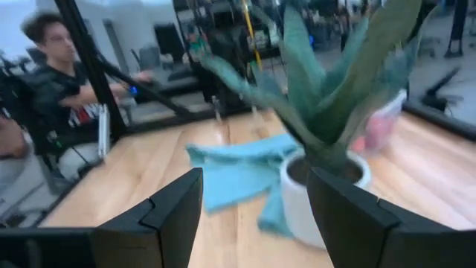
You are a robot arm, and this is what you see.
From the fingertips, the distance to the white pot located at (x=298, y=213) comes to 17.3 cm.
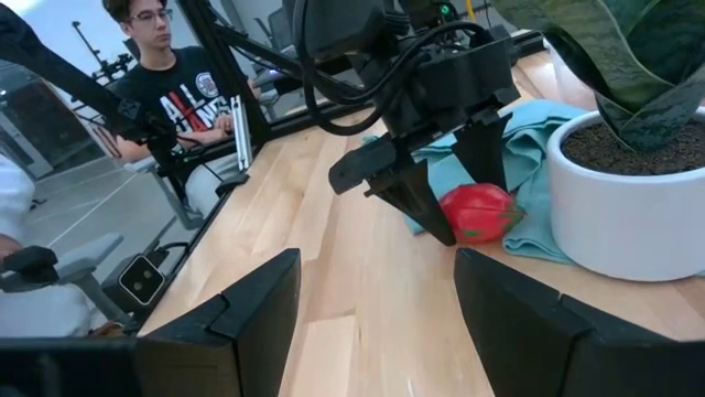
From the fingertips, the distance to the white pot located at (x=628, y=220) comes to 17.1 cm.
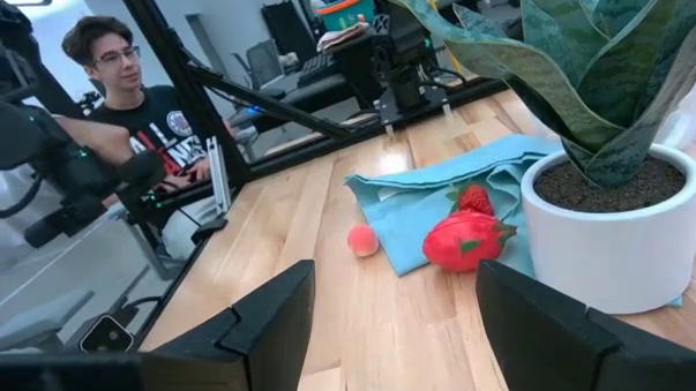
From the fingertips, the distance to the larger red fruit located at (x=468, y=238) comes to 19.7 cm.
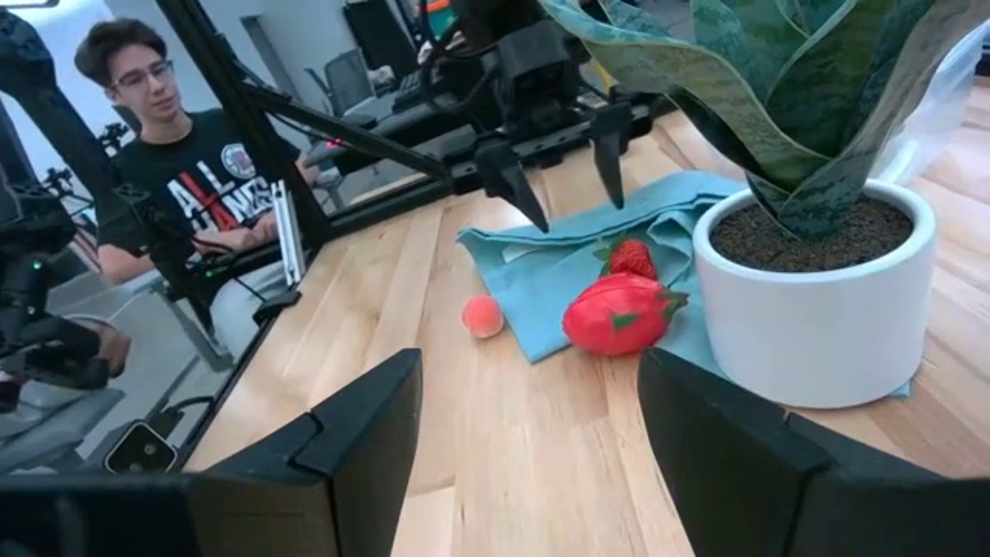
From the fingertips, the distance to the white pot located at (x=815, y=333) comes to 16.3 cm.
